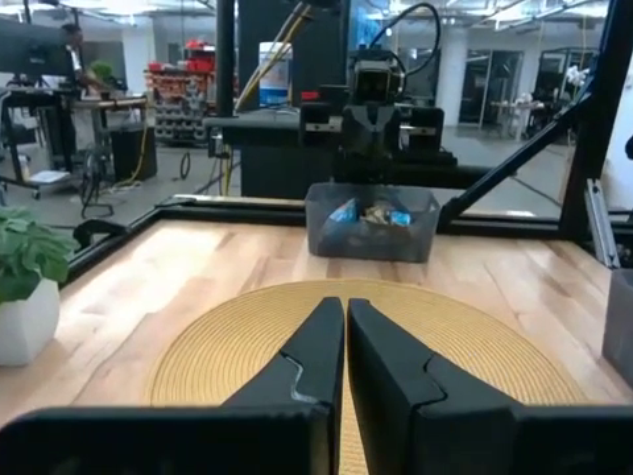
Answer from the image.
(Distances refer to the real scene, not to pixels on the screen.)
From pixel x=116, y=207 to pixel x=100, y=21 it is 2.2 m.
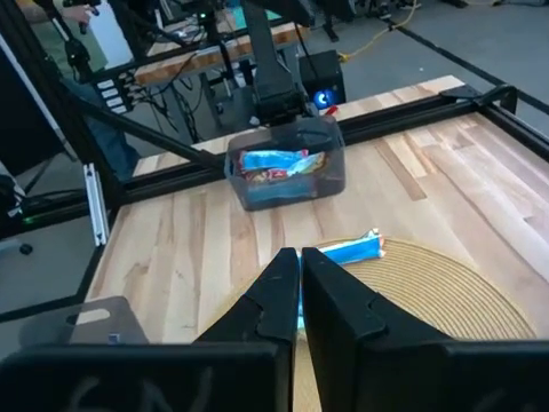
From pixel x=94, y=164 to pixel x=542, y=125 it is 2.3 m.
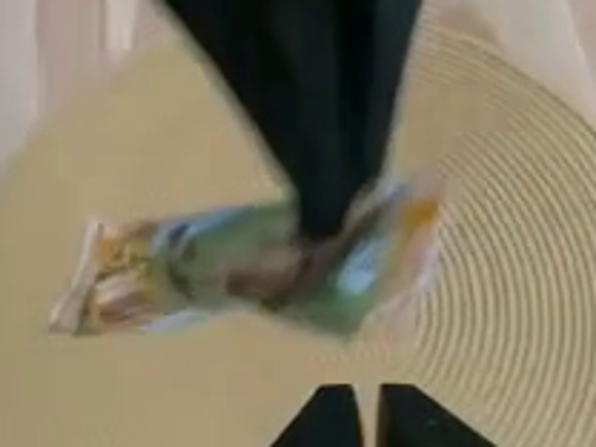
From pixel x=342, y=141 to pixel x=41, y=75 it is 0.4 m.
